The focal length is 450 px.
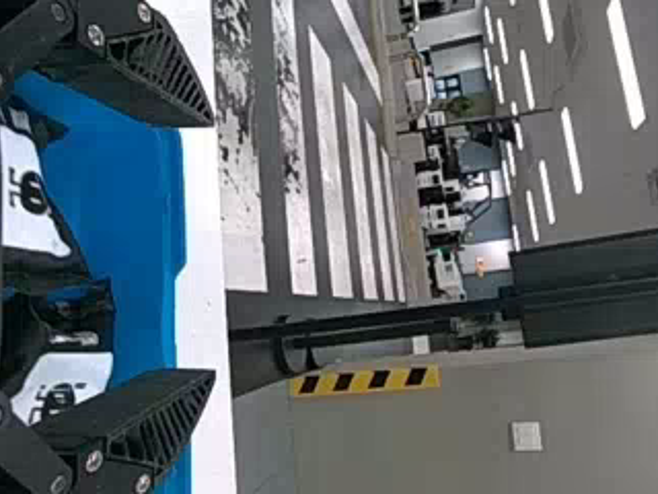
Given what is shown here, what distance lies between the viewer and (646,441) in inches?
71.99

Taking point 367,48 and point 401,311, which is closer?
point 401,311

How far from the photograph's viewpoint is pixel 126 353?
0.325 metres

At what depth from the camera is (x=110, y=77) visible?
176 millimetres

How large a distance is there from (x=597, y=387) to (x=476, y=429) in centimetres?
58.9

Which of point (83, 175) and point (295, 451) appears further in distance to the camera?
point (295, 451)

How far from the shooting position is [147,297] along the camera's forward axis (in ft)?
1.086

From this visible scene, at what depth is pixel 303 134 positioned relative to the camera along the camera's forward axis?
319.9cm

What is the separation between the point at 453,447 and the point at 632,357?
0.927 metres

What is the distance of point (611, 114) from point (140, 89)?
5439 millimetres

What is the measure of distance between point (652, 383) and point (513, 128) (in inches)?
215.21

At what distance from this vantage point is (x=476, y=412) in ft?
6.828

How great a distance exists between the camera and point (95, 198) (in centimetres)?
34.8

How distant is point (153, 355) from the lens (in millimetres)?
322

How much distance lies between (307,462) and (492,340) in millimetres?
12630

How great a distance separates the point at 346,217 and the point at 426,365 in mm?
1946

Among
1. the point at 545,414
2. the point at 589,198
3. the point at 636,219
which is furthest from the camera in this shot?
the point at 589,198

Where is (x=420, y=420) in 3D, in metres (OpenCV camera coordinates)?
(0.454, 0.855, 2.161)

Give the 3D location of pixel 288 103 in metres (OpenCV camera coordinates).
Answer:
(-0.258, -0.956, 3.016)

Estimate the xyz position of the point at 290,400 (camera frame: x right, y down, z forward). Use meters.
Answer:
(-0.193, 0.807, 2.384)

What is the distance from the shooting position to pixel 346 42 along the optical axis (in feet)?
16.475

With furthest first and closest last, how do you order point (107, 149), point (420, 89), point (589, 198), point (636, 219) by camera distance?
point (420, 89)
point (589, 198)
point (636, 219)
point (107, 149)

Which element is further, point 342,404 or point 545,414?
point 342,404
